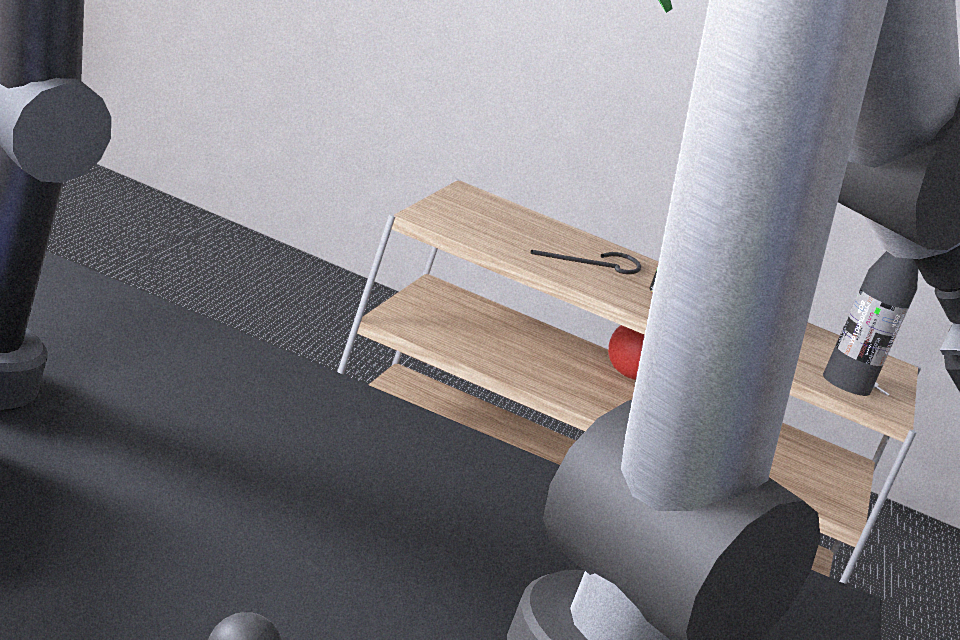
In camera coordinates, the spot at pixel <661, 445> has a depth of 0.88 m.
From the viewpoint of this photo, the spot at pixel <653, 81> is 3.70 m away.
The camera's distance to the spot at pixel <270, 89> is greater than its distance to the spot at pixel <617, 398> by 1.90 m.
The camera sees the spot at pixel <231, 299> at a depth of 3.57 m.
